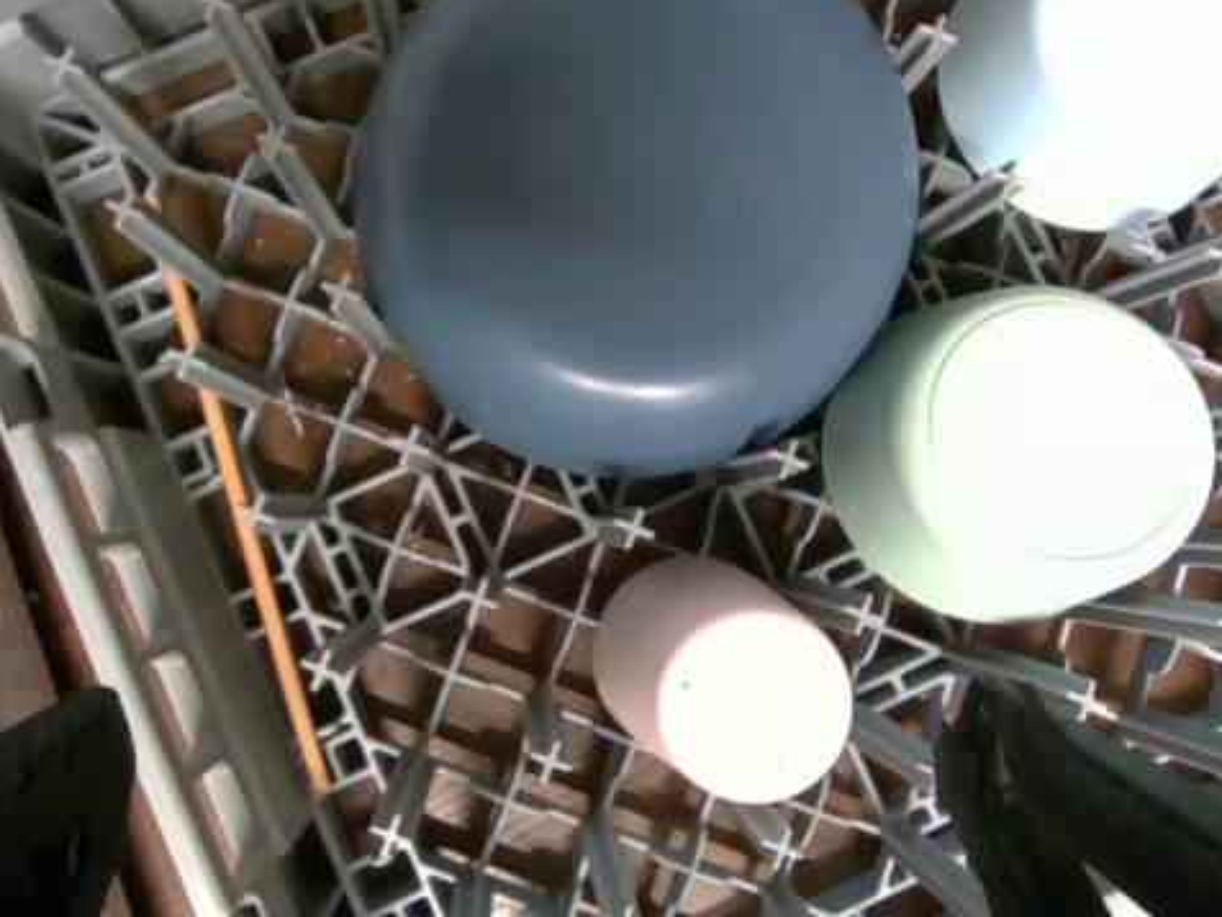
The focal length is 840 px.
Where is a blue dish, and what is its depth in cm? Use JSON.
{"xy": [637, 173], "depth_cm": 25.2}
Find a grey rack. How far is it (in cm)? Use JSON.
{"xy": [455, 553], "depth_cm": 33.3}
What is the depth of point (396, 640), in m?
0.336
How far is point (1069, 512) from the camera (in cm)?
25.2
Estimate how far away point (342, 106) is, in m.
0.355
